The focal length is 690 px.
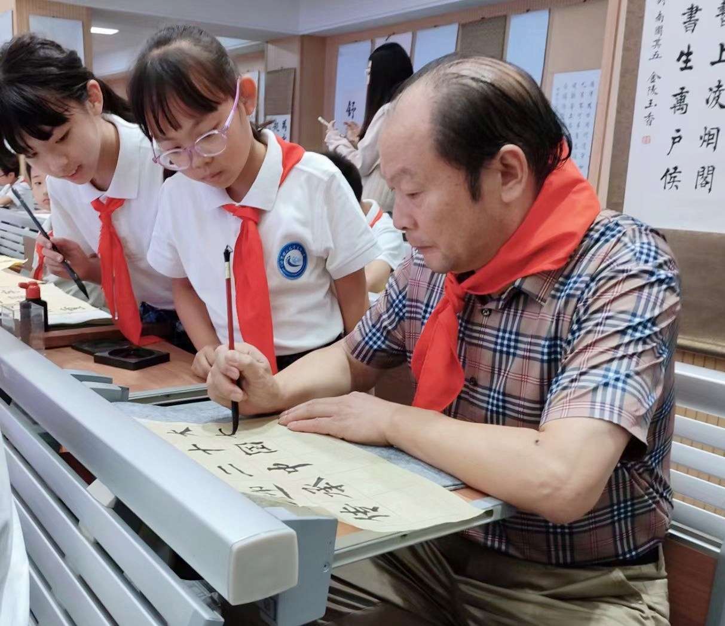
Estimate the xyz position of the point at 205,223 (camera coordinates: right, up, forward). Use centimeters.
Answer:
(-34, 19, 148)

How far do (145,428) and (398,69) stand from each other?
2.84m

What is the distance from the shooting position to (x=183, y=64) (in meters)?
1.22

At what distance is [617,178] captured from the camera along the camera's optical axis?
2.43 metres

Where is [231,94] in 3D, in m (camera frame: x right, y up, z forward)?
(-0.25, 0.41, 1.29)

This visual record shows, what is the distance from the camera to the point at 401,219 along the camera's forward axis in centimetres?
100

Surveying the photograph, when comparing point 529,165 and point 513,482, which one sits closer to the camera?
point 513,482

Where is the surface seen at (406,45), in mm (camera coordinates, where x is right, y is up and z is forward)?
(320, 1962, 5066)

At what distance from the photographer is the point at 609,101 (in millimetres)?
2443

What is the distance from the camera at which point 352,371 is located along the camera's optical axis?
128cm

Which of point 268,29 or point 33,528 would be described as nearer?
point 33,528

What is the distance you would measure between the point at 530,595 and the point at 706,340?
1617mm

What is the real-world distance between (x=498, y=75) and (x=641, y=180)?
164 centimetres

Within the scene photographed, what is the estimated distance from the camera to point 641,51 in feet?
7.74

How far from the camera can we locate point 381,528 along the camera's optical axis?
668 millimetres

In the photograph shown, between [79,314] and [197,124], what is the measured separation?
28.4 inches

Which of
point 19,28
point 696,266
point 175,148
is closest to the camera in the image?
point 175,148

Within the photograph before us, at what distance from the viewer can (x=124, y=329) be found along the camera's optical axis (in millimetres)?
1643

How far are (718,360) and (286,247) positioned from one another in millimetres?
1631

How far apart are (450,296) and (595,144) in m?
1.72

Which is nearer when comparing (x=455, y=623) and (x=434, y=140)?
(x=434, y=140)

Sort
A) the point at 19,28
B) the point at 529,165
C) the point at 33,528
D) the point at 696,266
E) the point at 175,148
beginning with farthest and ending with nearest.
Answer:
1. the point at 19,28
2. the point at 696,266
3. the point at 175,148
4. the point at 529,165
5. the point at 33,528

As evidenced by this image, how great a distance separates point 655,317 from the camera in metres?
0.89
